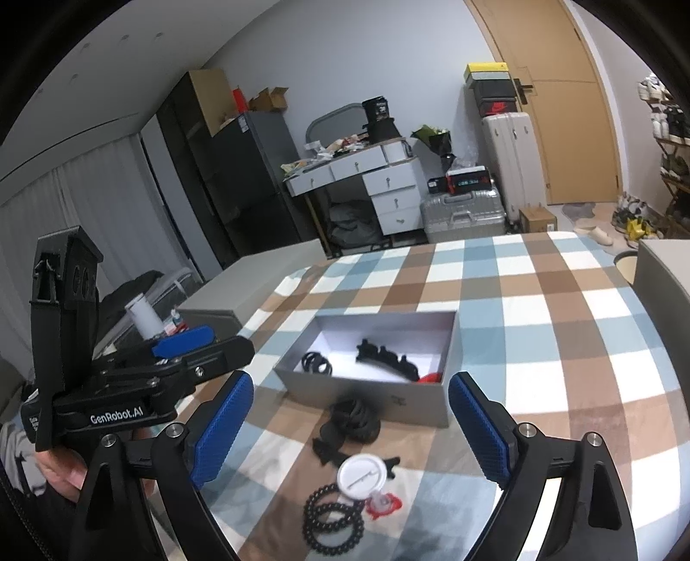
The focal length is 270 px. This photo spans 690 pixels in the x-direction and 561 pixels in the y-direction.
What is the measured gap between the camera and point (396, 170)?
1561 mm

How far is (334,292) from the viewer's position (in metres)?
0.537

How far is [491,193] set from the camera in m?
1.196

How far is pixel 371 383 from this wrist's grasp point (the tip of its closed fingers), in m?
0.095

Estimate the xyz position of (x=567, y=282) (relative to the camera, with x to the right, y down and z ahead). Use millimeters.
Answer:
(318, -25, 299)

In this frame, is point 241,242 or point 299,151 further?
point 241,242

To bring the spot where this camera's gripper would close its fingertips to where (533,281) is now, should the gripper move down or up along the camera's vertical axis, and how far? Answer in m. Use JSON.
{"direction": "up", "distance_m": 0.065}

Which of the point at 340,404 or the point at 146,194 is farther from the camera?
the point at 146,194

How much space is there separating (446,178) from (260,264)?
1103 mm

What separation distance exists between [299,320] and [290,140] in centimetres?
221.9

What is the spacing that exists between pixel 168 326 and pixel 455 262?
1.156m

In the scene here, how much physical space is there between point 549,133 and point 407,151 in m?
1.171

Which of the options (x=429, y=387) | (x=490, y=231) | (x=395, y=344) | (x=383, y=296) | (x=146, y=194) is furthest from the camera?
(x=146, y=194)

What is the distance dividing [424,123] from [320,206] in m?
1.137

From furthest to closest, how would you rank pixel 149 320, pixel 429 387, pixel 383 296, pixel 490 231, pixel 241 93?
pixel 241 93 > pixel 490 231 > pixel 149 320 > pixel 383 296 > pixel 429 387

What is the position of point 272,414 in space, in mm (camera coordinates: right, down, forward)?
(-101, 143, 303)

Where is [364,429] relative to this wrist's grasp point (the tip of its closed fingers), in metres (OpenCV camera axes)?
(0.009, 0.078, 0.086)

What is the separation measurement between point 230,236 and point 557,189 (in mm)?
3082

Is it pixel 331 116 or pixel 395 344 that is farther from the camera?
pixel 331 116

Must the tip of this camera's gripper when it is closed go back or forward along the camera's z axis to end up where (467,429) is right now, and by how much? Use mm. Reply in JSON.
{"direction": "back", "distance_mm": 42}

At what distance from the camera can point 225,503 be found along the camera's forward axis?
0.197 meters

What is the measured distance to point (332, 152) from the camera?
5.654 feet

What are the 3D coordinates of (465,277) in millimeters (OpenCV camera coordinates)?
(188, -37, 416)

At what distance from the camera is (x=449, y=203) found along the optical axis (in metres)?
1.326

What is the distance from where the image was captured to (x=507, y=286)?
13.87 inches

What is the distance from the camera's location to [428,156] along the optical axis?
175.3 cm

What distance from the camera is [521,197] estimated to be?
1.277 meters
